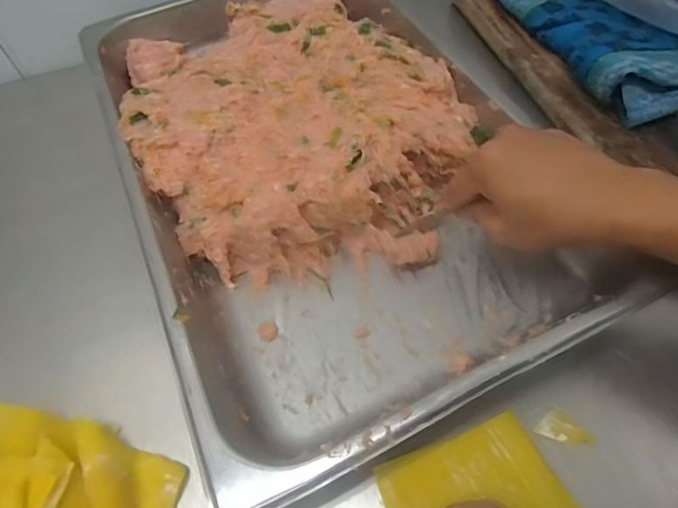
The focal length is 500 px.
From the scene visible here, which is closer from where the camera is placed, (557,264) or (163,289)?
(163,289)

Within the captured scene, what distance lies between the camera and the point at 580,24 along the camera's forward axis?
1.493 feet

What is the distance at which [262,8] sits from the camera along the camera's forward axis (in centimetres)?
55.5

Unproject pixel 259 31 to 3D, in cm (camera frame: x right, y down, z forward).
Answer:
(-8.1, -23.2, 50.7)

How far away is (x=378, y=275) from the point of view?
1.316 feet

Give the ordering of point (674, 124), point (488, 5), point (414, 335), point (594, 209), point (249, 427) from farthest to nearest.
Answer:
point (488, 5), point (674, 124), point (414, 335), point (249, 427), point (594, 209)

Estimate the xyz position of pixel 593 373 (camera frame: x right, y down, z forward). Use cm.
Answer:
(22.7, 10.5, 43.7)

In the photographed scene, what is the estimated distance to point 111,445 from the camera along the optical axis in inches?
13.22

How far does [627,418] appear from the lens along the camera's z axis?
42.3 cm

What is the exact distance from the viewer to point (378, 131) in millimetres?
398

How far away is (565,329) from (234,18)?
1.595 ft

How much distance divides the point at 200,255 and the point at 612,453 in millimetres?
386

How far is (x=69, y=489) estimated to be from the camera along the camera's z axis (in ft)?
1.056

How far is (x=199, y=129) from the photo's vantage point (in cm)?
41.0

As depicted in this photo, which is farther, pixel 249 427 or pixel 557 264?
pixel 557 264

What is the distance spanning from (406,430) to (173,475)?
15.9 cm

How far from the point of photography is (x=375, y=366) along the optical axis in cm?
36.1

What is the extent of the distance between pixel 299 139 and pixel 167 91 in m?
0.130

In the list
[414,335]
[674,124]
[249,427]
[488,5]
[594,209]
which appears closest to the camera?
[594,209]

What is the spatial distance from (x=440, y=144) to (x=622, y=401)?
27.3cm

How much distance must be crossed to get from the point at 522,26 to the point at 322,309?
0.370 meters

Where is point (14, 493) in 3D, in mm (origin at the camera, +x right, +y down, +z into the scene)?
(-194, 143, 315)

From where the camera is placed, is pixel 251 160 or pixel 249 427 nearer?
pixel 249 427
